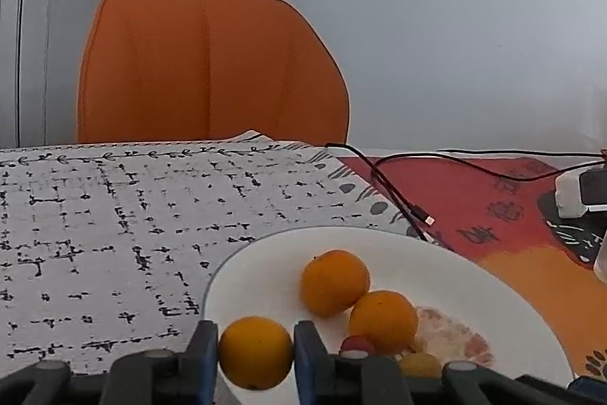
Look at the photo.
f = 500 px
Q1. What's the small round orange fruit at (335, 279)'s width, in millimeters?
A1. 41 millimeters

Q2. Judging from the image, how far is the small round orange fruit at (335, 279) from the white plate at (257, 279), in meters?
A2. 0.044 meters

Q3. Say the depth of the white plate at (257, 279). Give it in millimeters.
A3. 275 millimeters

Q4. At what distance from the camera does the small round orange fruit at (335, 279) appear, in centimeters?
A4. 27.4 centimeters

